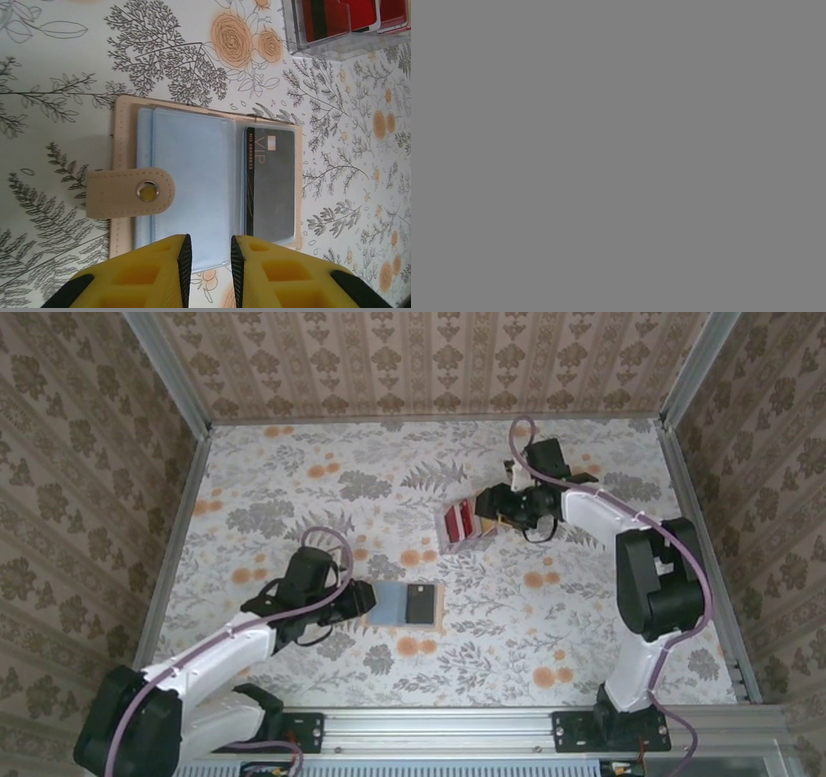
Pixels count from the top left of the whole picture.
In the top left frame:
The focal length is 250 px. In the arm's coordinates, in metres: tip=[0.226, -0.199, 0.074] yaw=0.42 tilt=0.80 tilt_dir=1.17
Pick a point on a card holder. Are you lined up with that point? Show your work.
Card holder: pixel (187, 174)
Going straight down, the gripper lands at: (156, 224)
Error right in the image ≈ 0.019 m
Error up in the image ≈ 0.026 m
Image right, in the arm's axes = (cos(yaw), sin(yaw)) = (cos(0.42), sin(0.42)) = (0.913, 0.408)
Image up, in the arm's axes = (-sin(yaw), cos(yaw)) = (-0.408, 0.913)
Move = error right × image right + error up × image up = 0.019 × (0.913, 0.408) + 0.026 × (-0.408, 0.913) = (0.007, 0.031) m
Target = tip + move = (0.226, -0.199) + (0.007, 0.031) = (0.233, -0.168) m
Length of the move = √(0.007² + 0.031²) = 0.032 m
Lined up (within 0.02 m)? 0.032 ≥ 0.02, so no
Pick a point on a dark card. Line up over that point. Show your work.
Dark card: pixel (270, 186)
Going straight down, the gripper lands at: (156, 224)
Error right in the image ≈ 0.090 m
Error up in the image ≈ 0.016 m
Image right, in the arm's axes = (cos(yaw), sin(yaw)) = (cos(0.42), sin(0.42)) = (0.913, 0.408)
Image up, in the arm's axes = (-sin(yaw), cos(yaw)) = (-0.408, 0.913)
Move = error right × image right + error up × image up = 0.090 × (0.913, 0.408) + 0.016 × (-0.408, 0.913) = (0.076, 0.051) m
Target = tip + move = (0.226, -0.199) + (0.076, 0.051) = (0.302, -0.148) m
Length of the move = √(0.076² + 0.051²) = 0.092 m
Lined up before moving (within 0.02 m)? 0.092 ≥ 0.02, so no
